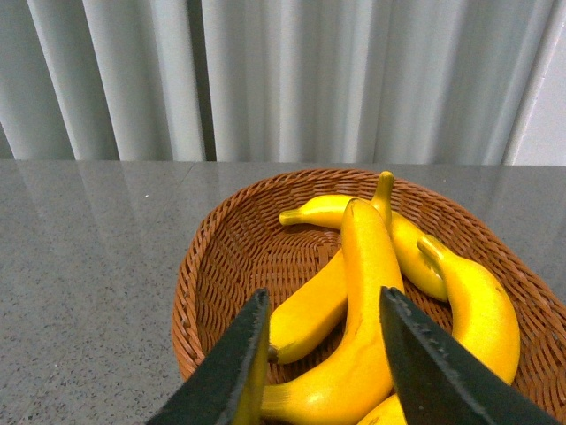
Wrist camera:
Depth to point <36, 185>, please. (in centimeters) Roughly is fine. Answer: 54
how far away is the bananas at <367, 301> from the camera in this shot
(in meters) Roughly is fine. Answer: 0.23
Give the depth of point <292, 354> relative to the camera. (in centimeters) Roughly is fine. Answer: 23
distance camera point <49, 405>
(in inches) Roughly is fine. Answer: 9
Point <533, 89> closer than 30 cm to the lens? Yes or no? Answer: no
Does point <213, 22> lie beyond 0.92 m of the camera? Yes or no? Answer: no
